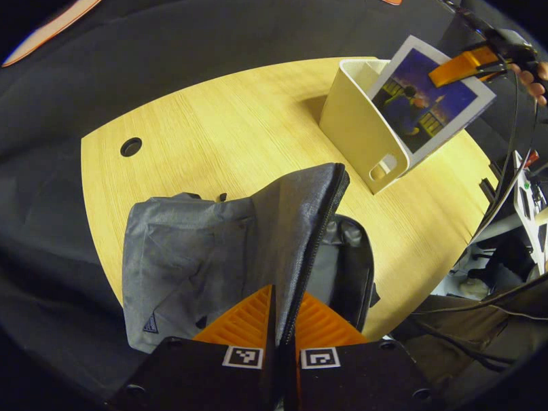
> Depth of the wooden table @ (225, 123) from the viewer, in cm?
I'd say 44.9 cm.
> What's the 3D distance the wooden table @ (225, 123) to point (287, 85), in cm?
Looks like 23.5 cm.
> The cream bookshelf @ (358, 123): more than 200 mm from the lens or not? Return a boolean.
true
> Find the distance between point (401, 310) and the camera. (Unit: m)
0.330 m, roughly.
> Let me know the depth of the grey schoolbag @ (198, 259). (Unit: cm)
Approximately 31.4 cm.
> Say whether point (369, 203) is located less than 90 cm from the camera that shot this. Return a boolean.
true
